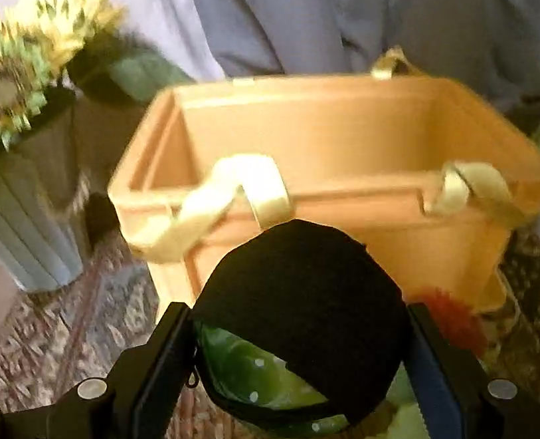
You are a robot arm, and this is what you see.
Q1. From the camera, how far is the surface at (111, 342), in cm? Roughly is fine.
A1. The surface at (111, 342) appears at a camera distance of 31 cm.

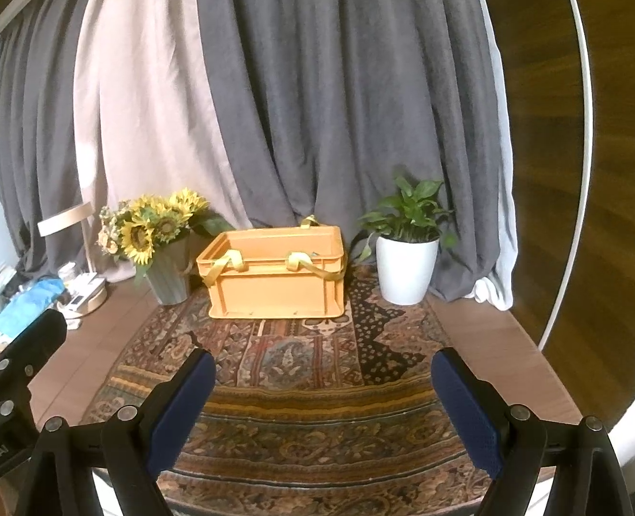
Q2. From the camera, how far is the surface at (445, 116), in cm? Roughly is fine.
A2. The surface at (445, 116) appears at a camera distance of 51 cm.

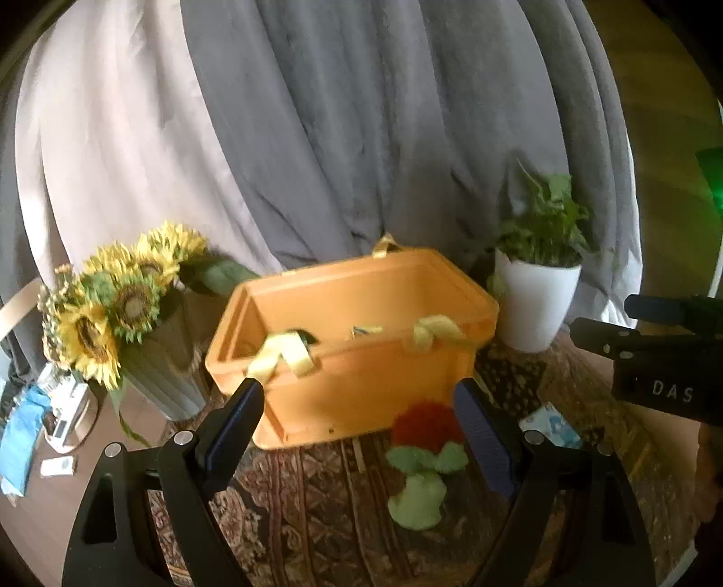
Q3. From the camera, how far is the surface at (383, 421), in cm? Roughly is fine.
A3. The surface at (383, 421) appears at a camera distance of 30 cm.

